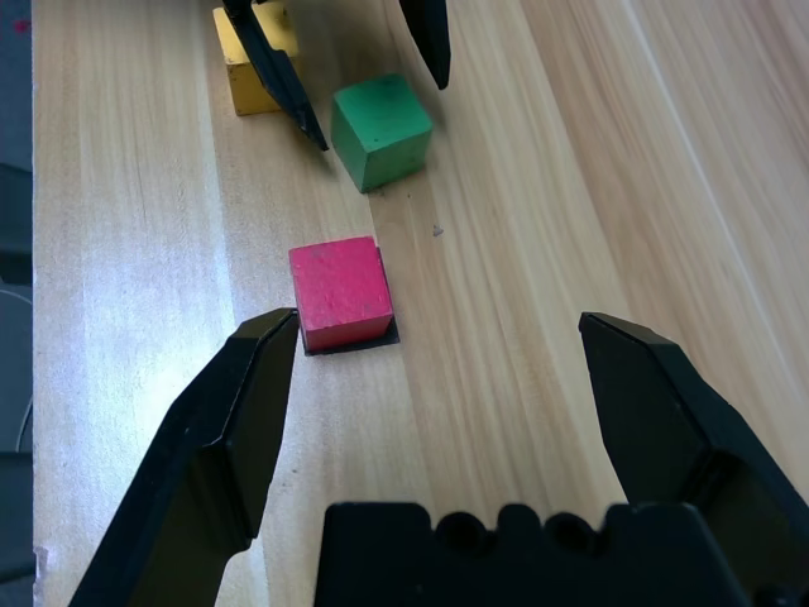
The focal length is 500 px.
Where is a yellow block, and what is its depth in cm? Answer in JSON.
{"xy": [250, 100], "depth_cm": 28.2}
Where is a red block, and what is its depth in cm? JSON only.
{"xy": [338, 277], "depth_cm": 22.4}
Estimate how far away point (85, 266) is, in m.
0.248
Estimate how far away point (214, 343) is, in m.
0.245
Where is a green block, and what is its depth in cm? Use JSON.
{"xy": [381, 123], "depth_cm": 25.9}
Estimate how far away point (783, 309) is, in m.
0.301
